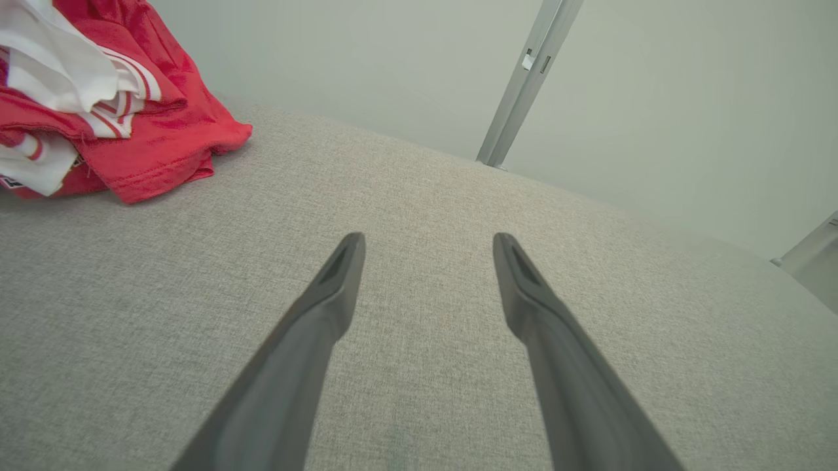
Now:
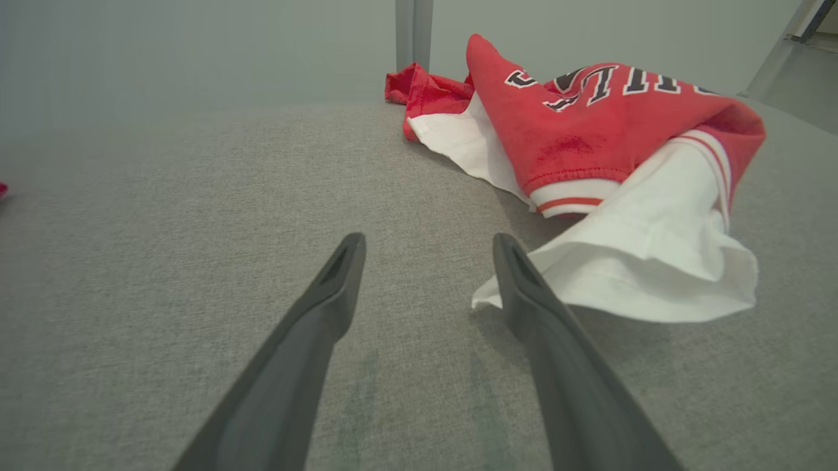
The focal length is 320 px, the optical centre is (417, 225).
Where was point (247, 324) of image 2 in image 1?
[395, 288]
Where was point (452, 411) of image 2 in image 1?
[520, 391]
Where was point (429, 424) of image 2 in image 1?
[505, 393]
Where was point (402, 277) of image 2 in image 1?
[496, 298]
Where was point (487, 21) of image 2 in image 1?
[573, 127]
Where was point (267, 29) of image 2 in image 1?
[401, 74]
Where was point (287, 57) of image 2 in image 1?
[406, 99]
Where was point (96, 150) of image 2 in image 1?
[283, 128]
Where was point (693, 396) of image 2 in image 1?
[676, 447]
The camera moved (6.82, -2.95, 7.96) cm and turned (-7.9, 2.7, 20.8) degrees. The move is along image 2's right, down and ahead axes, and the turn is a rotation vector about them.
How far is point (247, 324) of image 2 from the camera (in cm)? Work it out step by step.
In image 1: (395, 288)
Lens distortion: small
Corrected for the turn = (395, 288) rotated by (7.9, -2.7, -20.8) degrees = (396, 250)
Parallax in x = 396 - 247 = 149 px
Pixels from centre = 396 - 417 = -21 px
Depth = (focal length × move right - pixels from centre × move ahead) / parallax = (320 × 6.82 - (-21) × 7.96) / 149 = (2182.4 - (-167.16)) / 149 = 2349.56 / 149 = 15.8 cm
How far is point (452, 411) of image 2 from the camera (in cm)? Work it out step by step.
In image 1: (520, 391)
Lens distortion: small
Corrected for the turn = (520, 391) rotated by (7.9, -2.7, -20.8) degrees = (540, 297)
Parallax in y = 297 - 411 = -114 px
Pixels from centre = 297 - 225 = 72 px
Depth = (focal length × move down - pixels from centre × move ahead) / parallax = (320 × (-2.95) - 72 × 7.96) / (-114) = (-944 - 573.12) / (-114) = -1517.12 / (-114) = 13.3 cm
